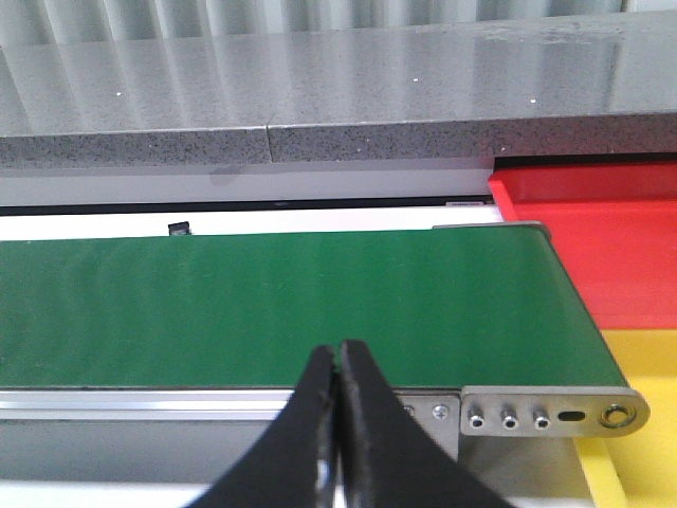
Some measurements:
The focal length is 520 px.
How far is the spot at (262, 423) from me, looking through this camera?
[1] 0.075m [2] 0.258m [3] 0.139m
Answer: 2
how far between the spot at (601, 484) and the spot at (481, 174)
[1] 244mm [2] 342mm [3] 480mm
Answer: 2
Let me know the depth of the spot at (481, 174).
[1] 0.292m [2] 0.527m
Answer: 2
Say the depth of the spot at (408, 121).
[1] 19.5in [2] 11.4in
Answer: 1
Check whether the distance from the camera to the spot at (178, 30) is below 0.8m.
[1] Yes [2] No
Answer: 2
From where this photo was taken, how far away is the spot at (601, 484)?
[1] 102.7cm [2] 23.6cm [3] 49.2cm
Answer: 2
